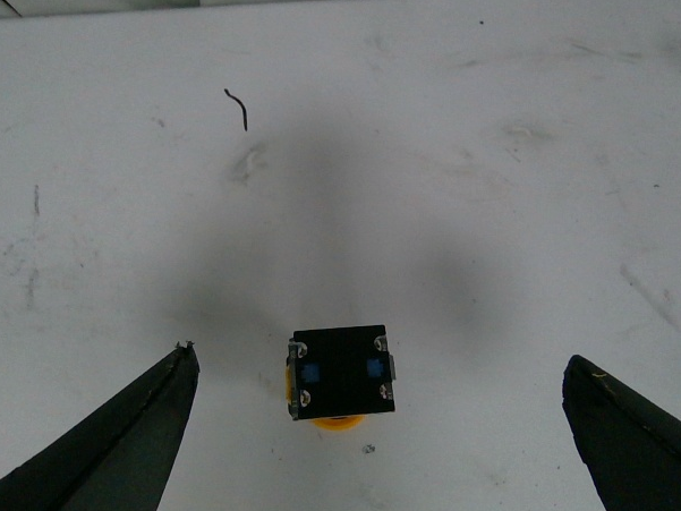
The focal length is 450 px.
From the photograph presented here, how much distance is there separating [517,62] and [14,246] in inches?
13.00

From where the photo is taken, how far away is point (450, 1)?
326 mm

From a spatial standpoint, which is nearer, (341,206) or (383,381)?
(383,381)

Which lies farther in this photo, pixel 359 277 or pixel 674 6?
pixel 674 6

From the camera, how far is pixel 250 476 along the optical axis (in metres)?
0.203

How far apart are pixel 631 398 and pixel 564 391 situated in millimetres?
19

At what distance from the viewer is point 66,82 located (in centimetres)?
28.0

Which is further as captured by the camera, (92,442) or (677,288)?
(677,288)

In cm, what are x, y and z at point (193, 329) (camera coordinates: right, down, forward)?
(-7.5, 3.7, 22.7)

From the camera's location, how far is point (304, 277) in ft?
0.792

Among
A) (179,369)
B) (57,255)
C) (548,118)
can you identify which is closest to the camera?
(179,369)

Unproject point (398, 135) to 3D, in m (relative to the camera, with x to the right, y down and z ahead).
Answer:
(0.036, -0.074, 0.280)

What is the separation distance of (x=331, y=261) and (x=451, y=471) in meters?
0.119

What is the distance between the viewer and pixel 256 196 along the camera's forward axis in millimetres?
258

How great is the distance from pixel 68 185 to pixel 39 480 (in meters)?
0.235

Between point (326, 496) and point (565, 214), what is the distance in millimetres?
203

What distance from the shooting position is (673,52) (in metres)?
0.322

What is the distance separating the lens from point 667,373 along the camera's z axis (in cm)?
23.6

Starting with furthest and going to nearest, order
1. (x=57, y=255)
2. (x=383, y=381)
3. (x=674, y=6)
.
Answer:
(x=674, y=6) → (x=57, y=255) → (x=383, y=381)

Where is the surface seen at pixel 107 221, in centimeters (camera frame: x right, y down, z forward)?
(-12.9, -1.9, 24.7)

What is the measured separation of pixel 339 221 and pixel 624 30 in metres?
0.262

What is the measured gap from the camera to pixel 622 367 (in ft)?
0.771

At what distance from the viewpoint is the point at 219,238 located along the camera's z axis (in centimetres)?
24.7
